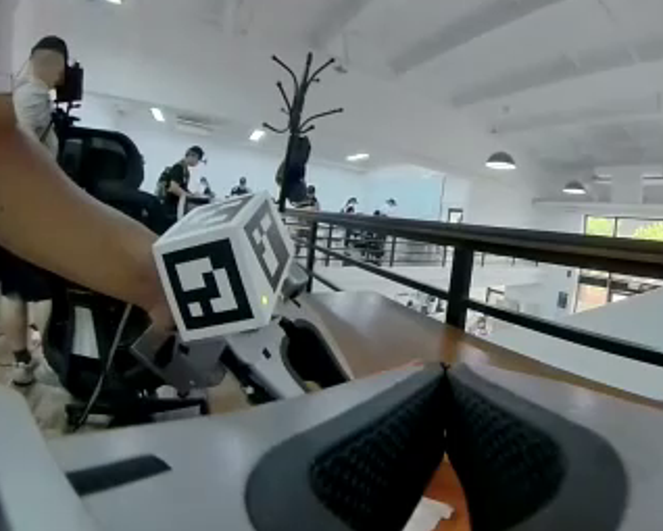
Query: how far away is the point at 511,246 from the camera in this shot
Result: approximately 2.3 ft
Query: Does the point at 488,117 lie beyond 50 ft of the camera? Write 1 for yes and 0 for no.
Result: 0
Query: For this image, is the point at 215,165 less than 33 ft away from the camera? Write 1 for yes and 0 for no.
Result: 1
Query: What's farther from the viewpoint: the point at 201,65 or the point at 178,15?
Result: the point at 201,65
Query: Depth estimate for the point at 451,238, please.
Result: approximately 3.0 ft
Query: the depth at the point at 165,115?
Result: approximately 21.1 ft
